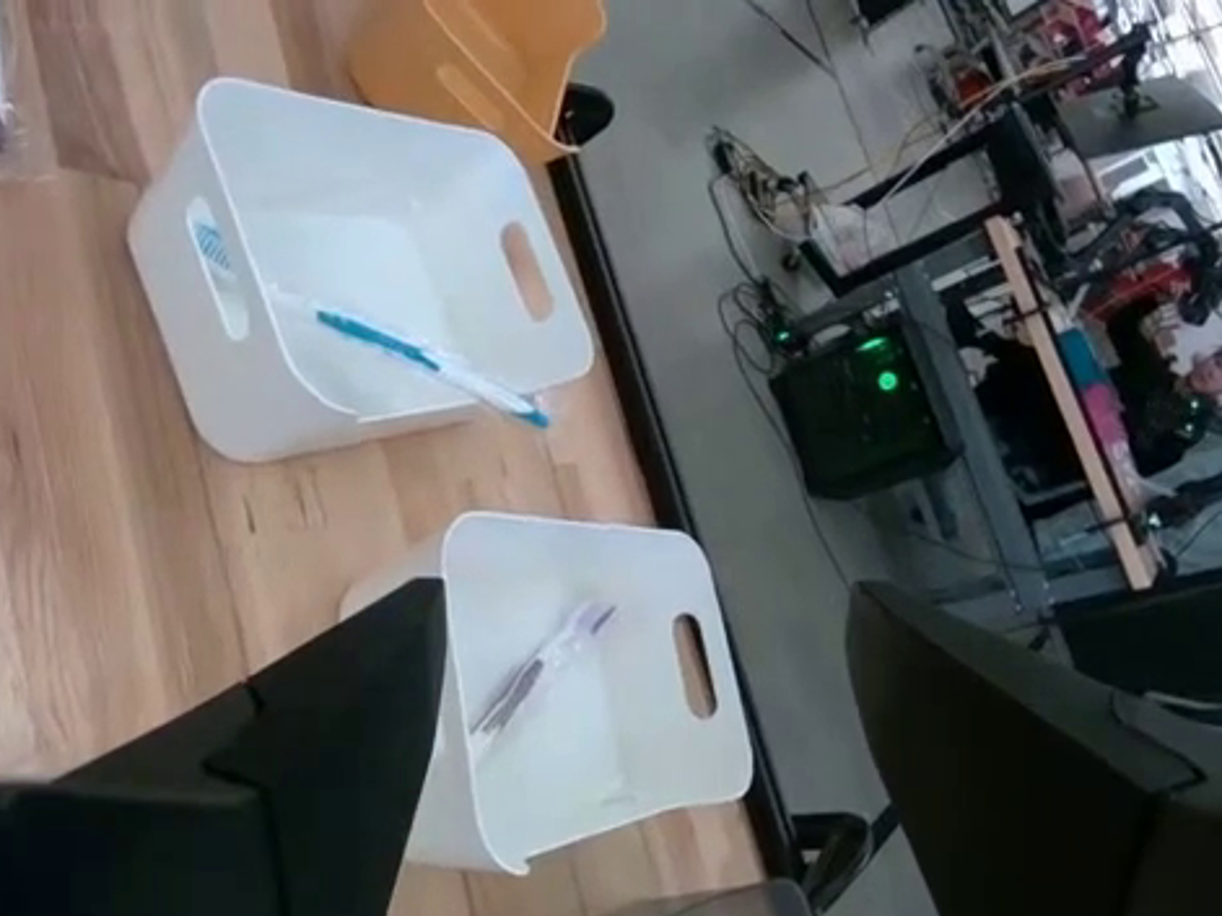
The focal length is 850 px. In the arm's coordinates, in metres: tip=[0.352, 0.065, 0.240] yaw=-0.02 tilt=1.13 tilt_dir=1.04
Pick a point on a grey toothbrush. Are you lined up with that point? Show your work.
Grey toothbrush: pixel (538, 660)
Spot straight below the gripper: (4, 823)
Gap right in the image: about 0.223 m
Gap up in the image: about 0.107 m
Image right, in the arm's axes = (cos(yaw), sin(yaw)) = (cos(-0.02), sin(-0.02)) = (1.000, -0.020)
Image up, in the arm's axes = (-sin(yaw), cos(yaw)) = (0.020, 1.000)
Move = gap right * image right + gap up * image up = 0.223 * (1.000, -0.020) + 0.107 * (0.020, 1.000) = (0.225, 0.103) m
Target = tip + move = (0.352, 0.065) + (0.225, 0.103) = (0.577, 0.168) m
Distance to move = sqrt(0.225^2 + 0.103^2) = 0.247 m
Lined up (within 0.02 m)? 0.247 >= 0.02, so no
